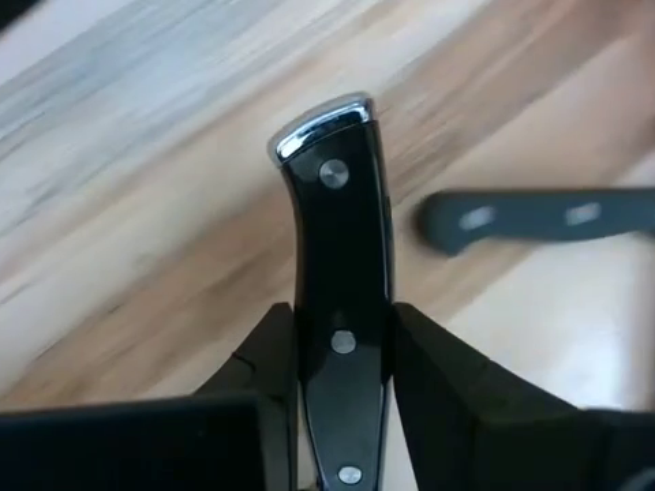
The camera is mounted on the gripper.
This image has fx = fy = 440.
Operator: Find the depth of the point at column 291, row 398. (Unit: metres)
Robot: 0.064 m
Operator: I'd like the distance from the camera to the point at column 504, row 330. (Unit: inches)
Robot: 6.7 in
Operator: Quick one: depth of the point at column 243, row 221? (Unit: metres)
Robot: 0.138 m
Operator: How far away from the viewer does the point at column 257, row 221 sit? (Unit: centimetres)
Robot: 13.9 cm
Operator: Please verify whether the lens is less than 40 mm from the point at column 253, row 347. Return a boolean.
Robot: false
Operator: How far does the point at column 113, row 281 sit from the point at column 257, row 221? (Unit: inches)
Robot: 1.8 in
